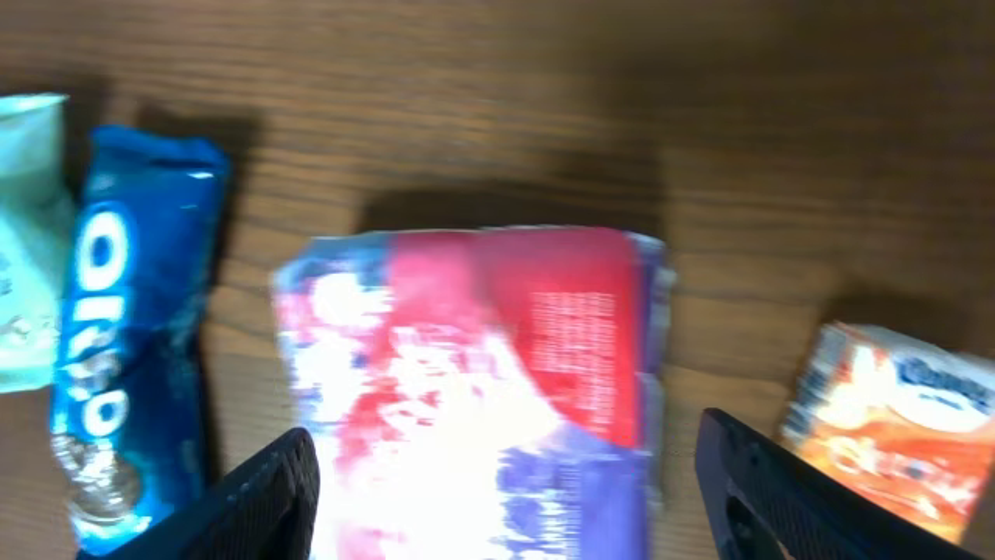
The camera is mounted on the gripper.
If a tool sits on the left side of the blue cookie pack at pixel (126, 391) in the camera's view and pushes it sideways, will the blue cookie pack move away from the gripper?
Answer: no
Suppose a grasp at the current spot misses the blue cookie pack. Seen from the camera, which side of the empty grasp is the blue cookie pack on, left or right?
Answer: left
